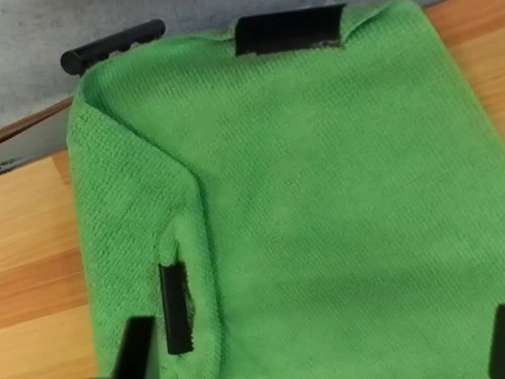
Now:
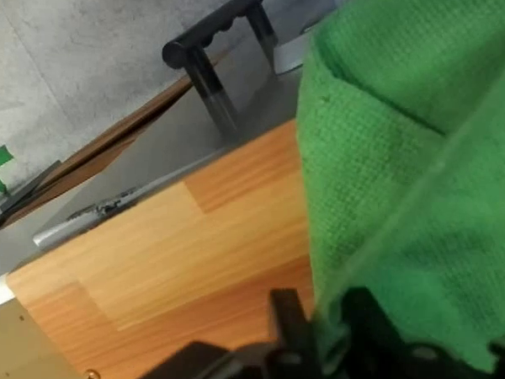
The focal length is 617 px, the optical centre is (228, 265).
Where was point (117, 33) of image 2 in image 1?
[35, 36]
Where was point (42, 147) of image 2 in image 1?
out of view
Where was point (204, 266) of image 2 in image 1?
[61, 227]
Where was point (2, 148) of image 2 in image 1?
out of view
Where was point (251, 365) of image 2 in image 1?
on the gripper
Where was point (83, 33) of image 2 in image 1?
[2, 30]
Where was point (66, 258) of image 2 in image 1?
out of view
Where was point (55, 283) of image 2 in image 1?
out of view
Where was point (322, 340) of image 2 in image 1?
on the gripper
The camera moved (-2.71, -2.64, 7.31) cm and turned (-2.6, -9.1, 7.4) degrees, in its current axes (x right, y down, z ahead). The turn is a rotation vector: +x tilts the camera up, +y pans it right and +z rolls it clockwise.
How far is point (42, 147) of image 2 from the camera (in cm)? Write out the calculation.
Same point in image 1: out of view, so can't triangulate
Depth by eye ≈ 96.8 cm
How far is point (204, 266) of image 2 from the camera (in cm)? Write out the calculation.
Same point in image 1: (61, 227)
Lens distortion: small
With the camera's turn undone = (61, 227) rotated by (2.6, 9.1, -7.4) degrees = (157, 215)
Disparity in y = 215 - 266 = -51 px
Pixels from centre = 215 - 265 = -50 px
Depth = (focal length × move down - pixels from centre × move ahead) / disparity = (617 × (-2.64) - (-50) × 7.31) / (-51) = (-1628.88 - (-365.5)) / (-51) = -1263.38 / (-51) = 24.8 cm
